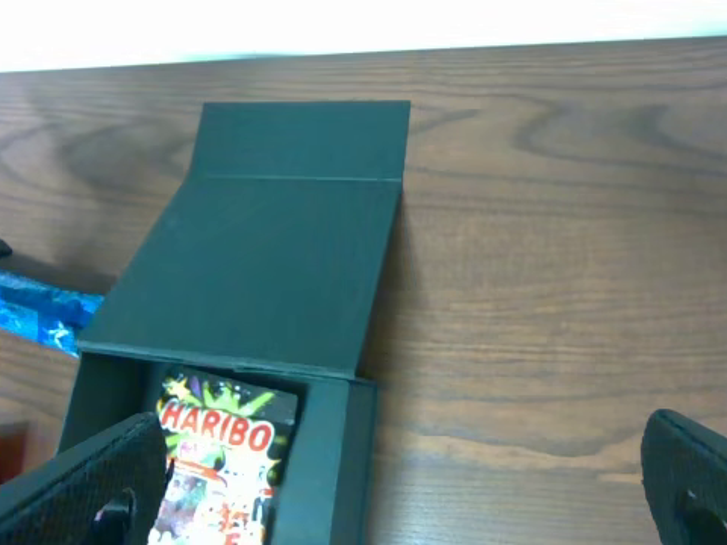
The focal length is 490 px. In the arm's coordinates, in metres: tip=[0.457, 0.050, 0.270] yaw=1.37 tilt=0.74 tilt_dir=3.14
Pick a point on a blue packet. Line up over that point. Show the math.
Blue packet: pixel (9, 302)
Spot straight below the gripper: (463, 426)
Offset right in the picture ≈ -0.356 m
Offset up in the picture ≈ 0.091 m
Picture right, in the arm's axes = (cos(yaw), sin(yaw)) = (cos(1.37), sin(1.37)) = (0.199, 0.980)
Picture up, in the arm's axes = (-sin(yaw), cos(yaw)) = (-0.980, 0.199)
Move = offset right × picture right + offset up × picture up = -0.356 × (0.199, 0.980) + 0.091 × (-0.980, 0.199) = (-0.160, -0.331) m
New position = tip + move = (0.457, 0.050) + (-0.160, -0.331) = (0.297, -0.281) m
Distance to move = √((-0.160)² + (-0.331)²) = 0.368 m
Already lined up (within 0.02 m)? 0.368 ≥ 0.02, so no
